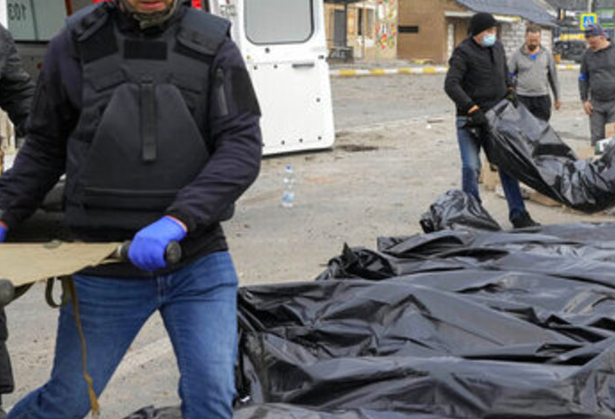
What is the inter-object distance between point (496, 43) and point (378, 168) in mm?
3611

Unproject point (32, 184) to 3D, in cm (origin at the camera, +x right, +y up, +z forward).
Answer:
(-80, 7, 287)

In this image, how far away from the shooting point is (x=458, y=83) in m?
7.76

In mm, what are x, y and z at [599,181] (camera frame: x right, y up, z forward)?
(2191, 213, 7013)

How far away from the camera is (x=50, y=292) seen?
2495 mm

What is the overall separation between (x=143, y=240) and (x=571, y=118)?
58.5 feet

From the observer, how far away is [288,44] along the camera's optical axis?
27.2 feet

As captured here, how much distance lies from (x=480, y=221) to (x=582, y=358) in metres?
2.57

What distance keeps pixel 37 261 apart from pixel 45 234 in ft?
18.2

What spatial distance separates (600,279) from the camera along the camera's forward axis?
434 centimetres

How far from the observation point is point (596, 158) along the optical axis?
7.17m

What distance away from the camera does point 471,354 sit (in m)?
3.64

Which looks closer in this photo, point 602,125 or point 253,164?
point 253,164

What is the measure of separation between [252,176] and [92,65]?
0.50 meters

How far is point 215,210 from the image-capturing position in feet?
8.19

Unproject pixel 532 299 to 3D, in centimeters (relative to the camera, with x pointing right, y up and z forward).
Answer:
(101, -40, 420)

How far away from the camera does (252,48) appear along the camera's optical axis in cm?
807

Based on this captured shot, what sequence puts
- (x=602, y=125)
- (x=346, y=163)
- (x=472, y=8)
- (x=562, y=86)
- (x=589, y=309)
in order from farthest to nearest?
1. (x=472, y=8)
2. (x=562, y=86)
3. (x=346, y=163)
4. (x=602, y=125)
5. (x=589, y=309)

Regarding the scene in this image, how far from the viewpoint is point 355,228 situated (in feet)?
25.3

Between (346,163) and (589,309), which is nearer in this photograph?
(589,309)

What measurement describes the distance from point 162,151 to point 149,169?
2.3 inches

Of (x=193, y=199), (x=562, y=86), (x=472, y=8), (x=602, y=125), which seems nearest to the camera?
(x=193, y=199)
